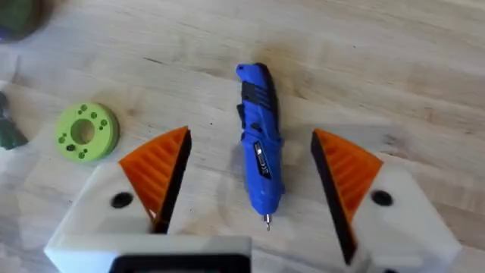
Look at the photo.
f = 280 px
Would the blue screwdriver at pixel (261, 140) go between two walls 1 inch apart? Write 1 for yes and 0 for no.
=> 0
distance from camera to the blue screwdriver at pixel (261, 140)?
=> 14.2 inches.
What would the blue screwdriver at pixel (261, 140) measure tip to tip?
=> 8.3 inches.
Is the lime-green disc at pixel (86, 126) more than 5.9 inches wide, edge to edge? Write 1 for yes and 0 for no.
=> 0
